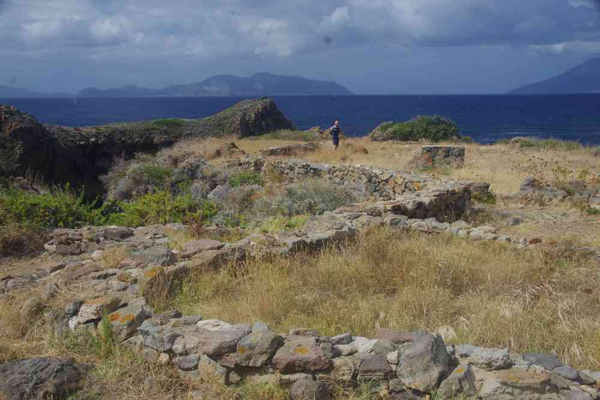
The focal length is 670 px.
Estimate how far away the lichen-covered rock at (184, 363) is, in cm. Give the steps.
Opposite edges: (172, 363), (199, 359)
True span ≈ 18.5 cm
Apparent span = √((199 − 172)² + (363 − 359)²) = 27 px
Depth = focal length × true span / apparent span = 670 × 18.5 / 27 = 459.1 cm
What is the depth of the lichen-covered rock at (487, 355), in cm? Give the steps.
Opposite edges: (456, 354), (512, 361)
True span ≈ 36.5 cm
Apparent span = √((512 − 456)² + (361 − 354)²) = 56 px
Depth = focal length × true span / apparent span = 670 × 36.5 / 56 = 436.7 cm
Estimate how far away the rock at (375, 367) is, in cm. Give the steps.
Opposite edges: (357, 370), (393, 370)
True span ≈ 23.9 cm
Apparent span = 393 − 357 = 36 px
Depth = focal length × true span / apparent span = 670 × 23.9 / 36 = 444.8 cm
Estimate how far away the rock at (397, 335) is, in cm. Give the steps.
Opposite edges: (375, 334), (413, 339)
True span ≈ 27.0 cm
Apparent span = √((413 − 375)² + (339 − 334)²) = 38 px
Depth = focal length × true span / apparent span = 670 × 27.0 / 38 = 476.1 cm
